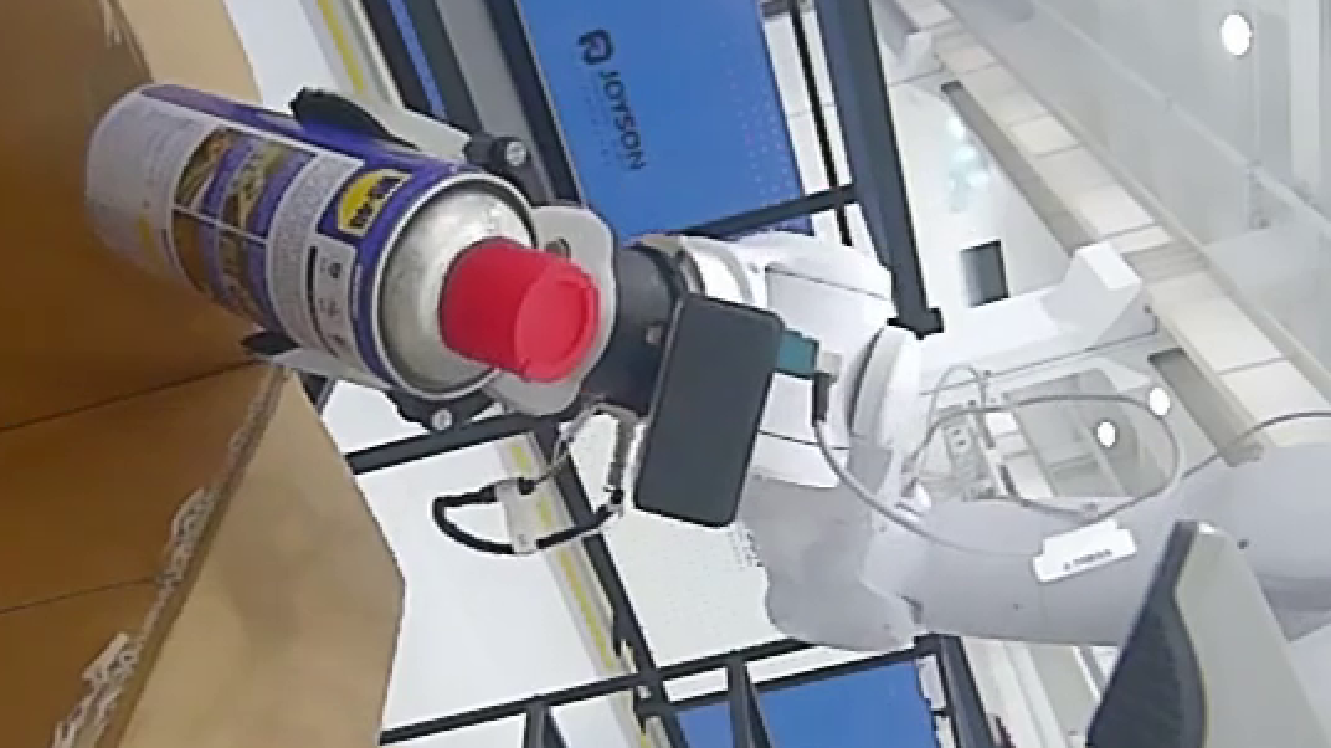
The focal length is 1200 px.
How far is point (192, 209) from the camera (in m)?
0.37
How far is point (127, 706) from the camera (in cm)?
33.5
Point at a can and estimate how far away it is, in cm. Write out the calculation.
Pixel: (324, 234)
Endpoints: (266, 328), (332, 127)
Size in pixels = sqrt((332 - 266)**2 + (328 - 127)**2) = 212 px
Actual size ~ 6.2 cm
Depth = focal length * actual size / size in pixels = 1200 * 6.2 / 212 = 35.1 cm
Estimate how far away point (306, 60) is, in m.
2.97
